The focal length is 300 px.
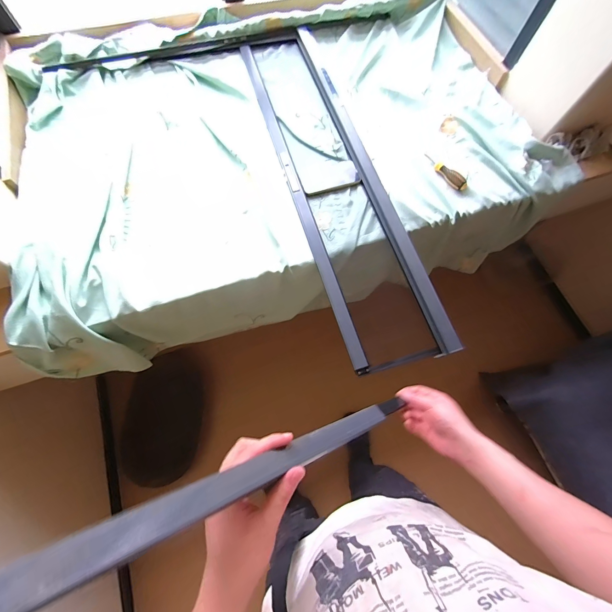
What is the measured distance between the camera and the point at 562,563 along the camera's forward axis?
0.349 meters

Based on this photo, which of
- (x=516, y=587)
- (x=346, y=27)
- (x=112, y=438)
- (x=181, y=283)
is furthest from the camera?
(x=112, y=438)

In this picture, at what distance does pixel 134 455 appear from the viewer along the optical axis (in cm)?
128.2

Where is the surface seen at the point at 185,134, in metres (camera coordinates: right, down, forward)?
(-0.345, -0.492, 0.860)

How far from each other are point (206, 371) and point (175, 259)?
2.458 feet

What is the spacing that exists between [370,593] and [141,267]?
2.383ft

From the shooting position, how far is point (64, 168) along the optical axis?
0.824 meters

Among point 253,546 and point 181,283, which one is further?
point 181,283

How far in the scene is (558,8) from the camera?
929 millimetres

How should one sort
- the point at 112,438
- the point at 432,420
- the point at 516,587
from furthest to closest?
the point at 112,438 → the point at 432,420 → the point at 516,587

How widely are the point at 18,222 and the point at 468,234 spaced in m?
1.240

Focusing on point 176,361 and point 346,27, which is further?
point 176,361

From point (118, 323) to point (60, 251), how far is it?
0.220 metres

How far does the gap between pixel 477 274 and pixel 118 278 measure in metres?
1.670

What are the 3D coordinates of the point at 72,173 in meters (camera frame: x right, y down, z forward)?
(-0.647, -0.367, 0.830)

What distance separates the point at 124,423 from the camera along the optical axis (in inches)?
51.53

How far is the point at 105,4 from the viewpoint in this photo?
98.6cm

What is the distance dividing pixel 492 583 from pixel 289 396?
1199 millimetres

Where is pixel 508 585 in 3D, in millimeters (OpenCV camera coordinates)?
(175, 241, 257)

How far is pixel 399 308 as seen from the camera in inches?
42.04

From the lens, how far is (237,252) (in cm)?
74.4

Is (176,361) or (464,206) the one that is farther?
(176,361)

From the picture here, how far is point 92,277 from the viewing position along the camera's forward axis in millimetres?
683
